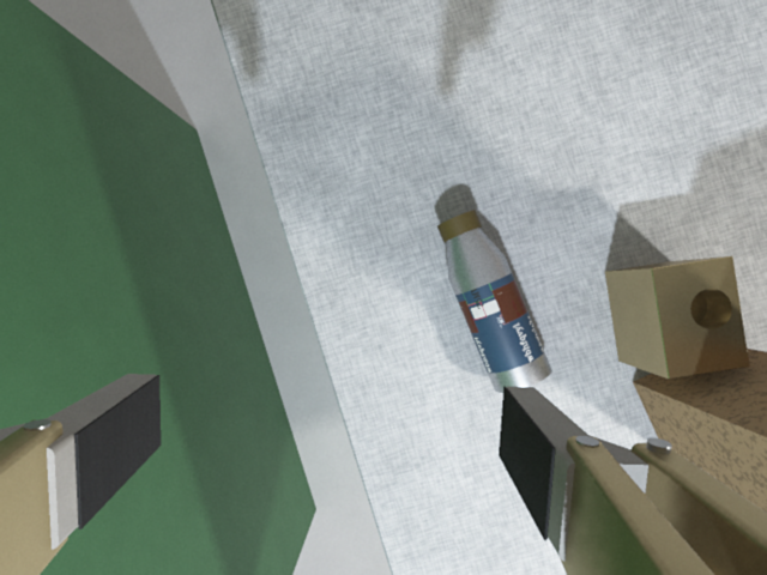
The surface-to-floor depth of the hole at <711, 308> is 24 millimetres.
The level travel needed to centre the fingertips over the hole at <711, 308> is 216 millimetres.
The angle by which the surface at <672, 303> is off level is 0°.
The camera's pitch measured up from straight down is 2°.
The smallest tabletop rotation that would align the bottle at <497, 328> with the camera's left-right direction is 68°.
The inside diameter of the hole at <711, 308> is 25 millimetres.
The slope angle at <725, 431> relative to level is 90°.
